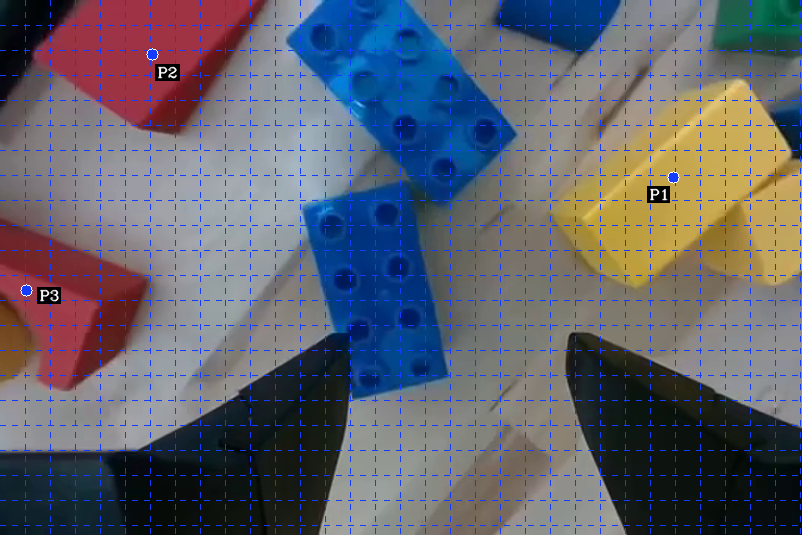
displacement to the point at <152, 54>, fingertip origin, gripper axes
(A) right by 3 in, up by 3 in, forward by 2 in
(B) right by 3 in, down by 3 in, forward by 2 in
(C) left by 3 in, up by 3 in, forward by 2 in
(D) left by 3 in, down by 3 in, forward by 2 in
C
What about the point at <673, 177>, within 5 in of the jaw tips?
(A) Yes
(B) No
A
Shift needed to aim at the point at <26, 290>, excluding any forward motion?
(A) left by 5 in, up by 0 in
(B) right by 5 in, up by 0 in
A
